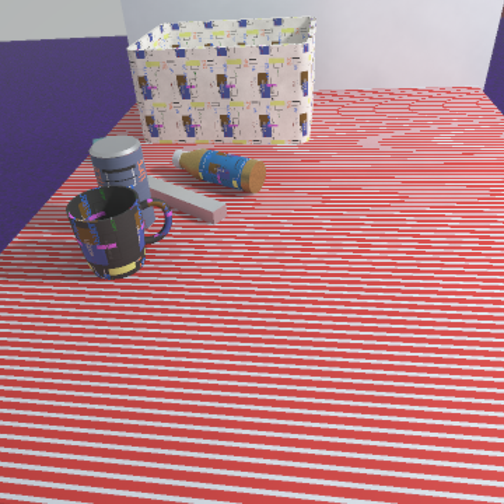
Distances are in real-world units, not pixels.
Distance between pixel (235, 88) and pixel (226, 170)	194 mm
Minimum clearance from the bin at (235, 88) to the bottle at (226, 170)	105 mm
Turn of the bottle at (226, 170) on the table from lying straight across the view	32°
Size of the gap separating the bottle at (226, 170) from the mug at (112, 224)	149 mm
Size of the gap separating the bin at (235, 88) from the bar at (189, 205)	159 mm
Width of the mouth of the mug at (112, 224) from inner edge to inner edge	79 mm
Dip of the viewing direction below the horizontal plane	36°
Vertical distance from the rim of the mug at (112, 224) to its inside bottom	84 mm
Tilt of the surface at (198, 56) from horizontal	90°
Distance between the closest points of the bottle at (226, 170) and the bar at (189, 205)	44 mm
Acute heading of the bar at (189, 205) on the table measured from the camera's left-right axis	38°
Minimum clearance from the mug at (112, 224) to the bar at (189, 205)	70 mm
